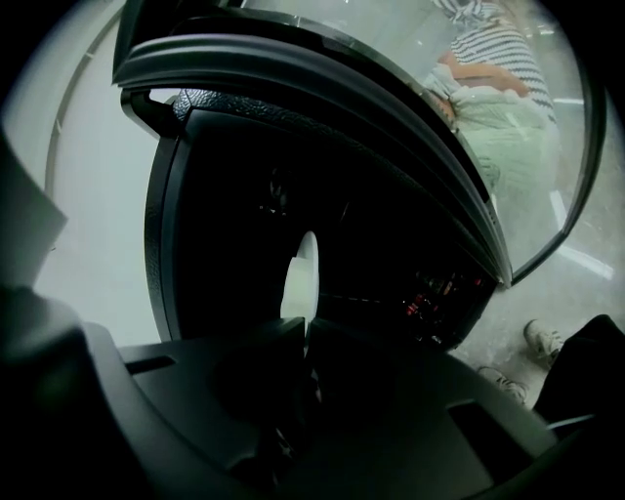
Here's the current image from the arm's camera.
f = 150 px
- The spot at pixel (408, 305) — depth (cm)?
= 57.0
